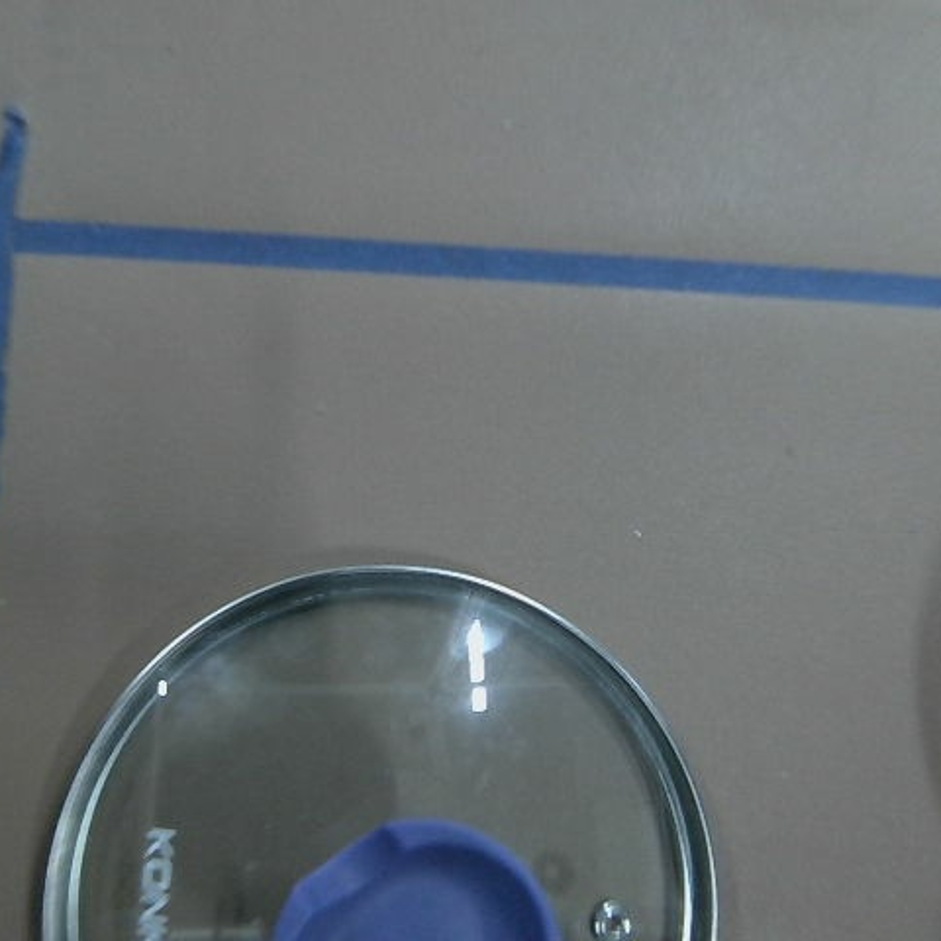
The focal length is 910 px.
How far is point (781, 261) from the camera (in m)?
0.274
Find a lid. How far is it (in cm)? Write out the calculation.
Location: (344, 704)
Opposite edges: (89, 753), (677, 753)
Apparent size = 677 - 89 = 588 px
Physical size ≈ 15.7 cm
Depth = focal length * physical size / apparent size = 910 * 15.7 / 588 = 24.3 cm
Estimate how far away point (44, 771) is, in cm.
24.0
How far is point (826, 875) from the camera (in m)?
0.253
